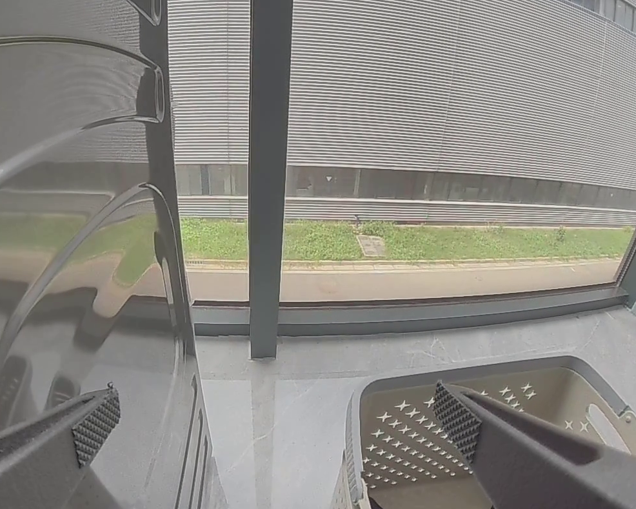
Point (116,297) or point (235,33): which one is farther away from the camera?
point (235,33)
Is point (277,451) further away from the camera than point (527,342)? (yes/no)
No.
Is point (398,262) or is point (389,183) the farther one from the camera?
point (398,262)
How far away does point (362,43) sit from the point where this was shot? (in inches)
25.6
